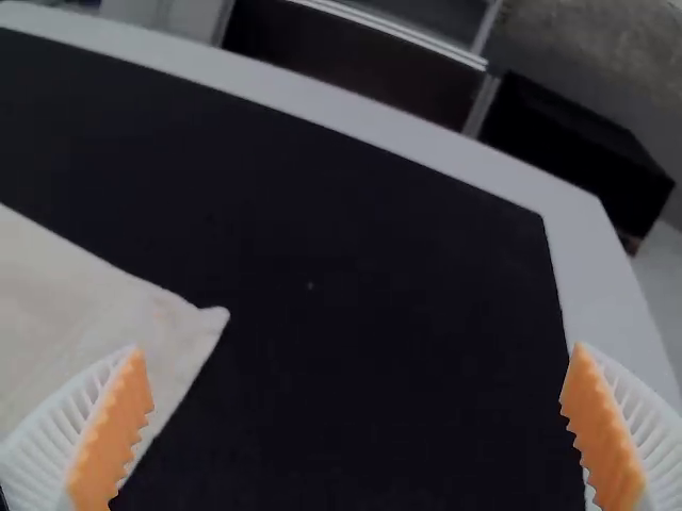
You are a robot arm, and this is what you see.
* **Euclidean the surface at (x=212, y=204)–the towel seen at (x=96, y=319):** 20 cm
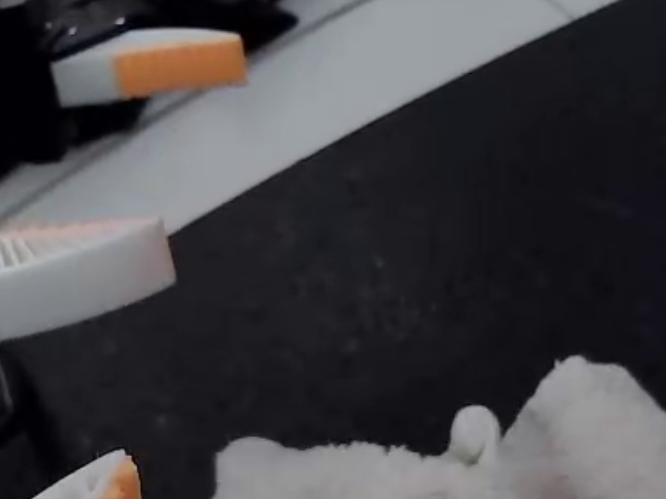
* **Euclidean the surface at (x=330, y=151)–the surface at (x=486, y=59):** 11 cm
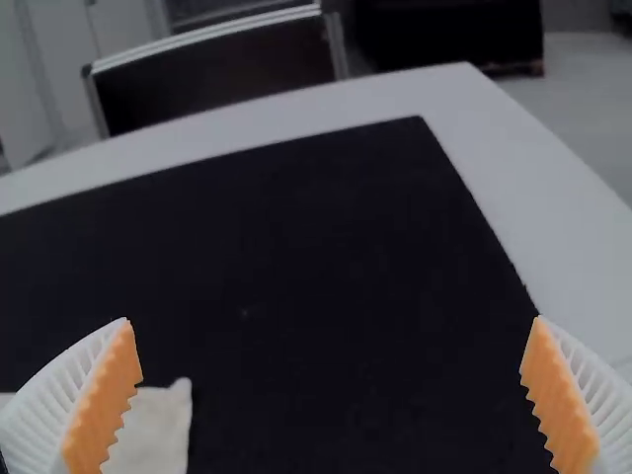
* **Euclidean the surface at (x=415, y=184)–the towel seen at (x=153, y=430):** 41 cm
